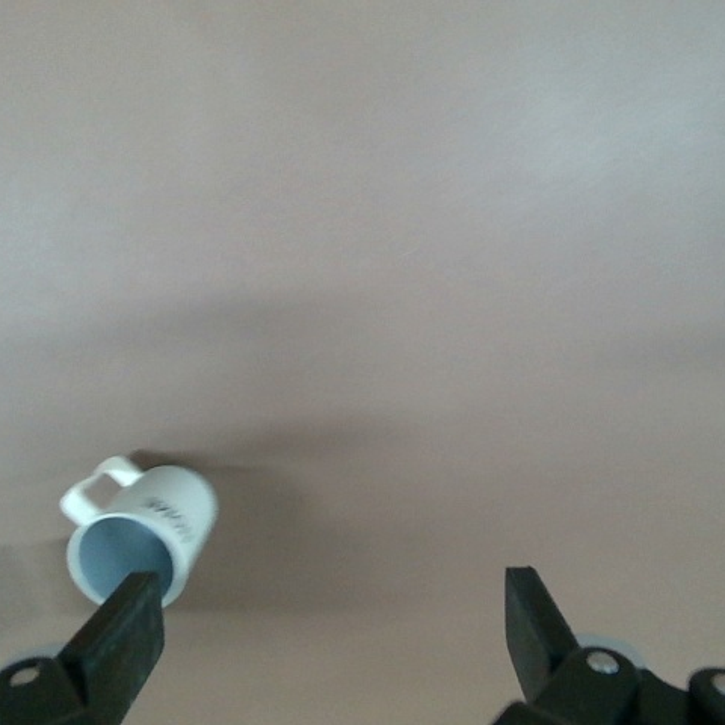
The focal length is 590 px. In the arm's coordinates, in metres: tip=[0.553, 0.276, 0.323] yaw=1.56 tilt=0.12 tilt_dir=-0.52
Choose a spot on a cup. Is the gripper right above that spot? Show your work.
Cup: pixel (154, 527)
Where the gripper would land: (382, 349)
Error right in the picture: about -0.157 m
Error up in the picture: about -0.107 m
Picture right, in the arm's axes = (cos(yaw), sin(yaw)) = (cos(1.56), sin(1.56)) = (0.011, 1.000)
Picture up, in the arm's axes = (-sin(yaw), cos(yaw)) = (-1.000, 0.011)
Move = error right * picture right + error up * picture up = -0.157 * (0.011, 1.000) + (-0.107) * (-1.000, 0.011) = (0.105, -0.158) m
Target = tip + move = (0.553, 0.276) + (0.105, -0.158) = (0.658, 0.118) m
Distance to move = sqrt(0.105^2 + (-0.158)^2) = 0.190 m
Lined up (within 0.02 m)? 0.190 >= 0.02, so no
